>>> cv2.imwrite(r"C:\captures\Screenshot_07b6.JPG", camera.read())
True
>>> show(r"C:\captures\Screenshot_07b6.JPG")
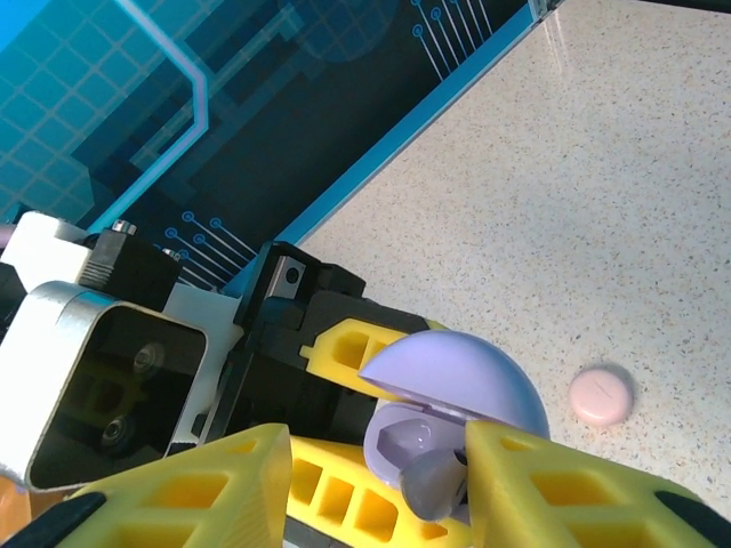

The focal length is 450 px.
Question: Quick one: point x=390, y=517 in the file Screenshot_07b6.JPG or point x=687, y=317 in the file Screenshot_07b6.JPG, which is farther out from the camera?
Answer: point x=687, y=317 in the file Screenshot_07b6.JPG

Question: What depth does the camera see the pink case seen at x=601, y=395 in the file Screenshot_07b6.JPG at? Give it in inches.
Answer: ~14.8 inches

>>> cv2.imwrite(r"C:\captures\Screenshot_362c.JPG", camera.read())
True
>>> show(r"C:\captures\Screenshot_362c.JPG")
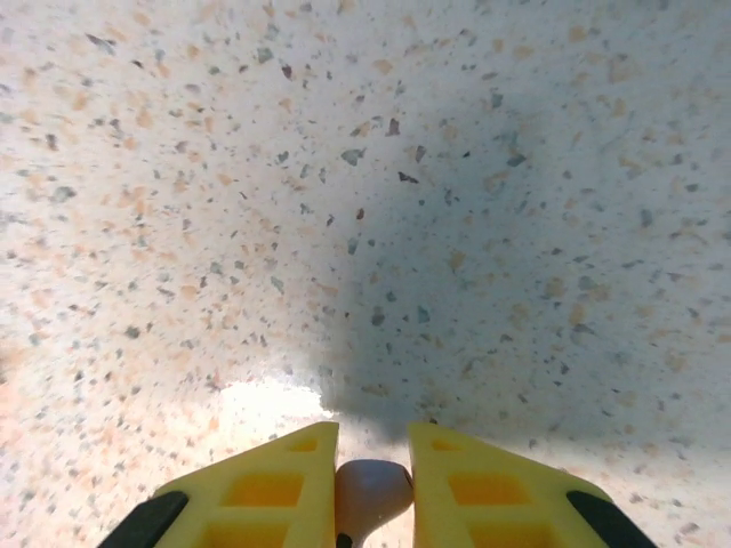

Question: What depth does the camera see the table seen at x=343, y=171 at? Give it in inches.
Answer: ~3.6 inches

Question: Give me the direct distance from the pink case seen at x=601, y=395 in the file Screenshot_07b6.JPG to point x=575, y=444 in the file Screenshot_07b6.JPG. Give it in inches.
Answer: ~1.9 inches

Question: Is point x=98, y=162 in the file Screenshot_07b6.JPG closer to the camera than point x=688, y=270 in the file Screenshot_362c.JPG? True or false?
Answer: false

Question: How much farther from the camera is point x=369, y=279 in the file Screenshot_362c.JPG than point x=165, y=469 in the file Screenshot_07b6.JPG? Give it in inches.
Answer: 1.0 inches

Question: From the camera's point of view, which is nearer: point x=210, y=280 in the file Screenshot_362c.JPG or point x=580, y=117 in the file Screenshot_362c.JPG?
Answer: point x=580, y=117 in the file Screenshot_362c.JPG

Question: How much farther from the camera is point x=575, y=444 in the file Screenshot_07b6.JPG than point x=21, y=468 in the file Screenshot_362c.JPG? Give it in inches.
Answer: 10.0 inches

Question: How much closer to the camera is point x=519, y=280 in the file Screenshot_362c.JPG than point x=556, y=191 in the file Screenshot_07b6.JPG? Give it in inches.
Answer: 17.0 inches

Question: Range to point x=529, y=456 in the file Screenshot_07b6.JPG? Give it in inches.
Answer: ~2.9 inches

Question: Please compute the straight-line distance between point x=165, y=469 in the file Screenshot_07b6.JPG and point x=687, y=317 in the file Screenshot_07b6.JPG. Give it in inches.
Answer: ~17.6 inches

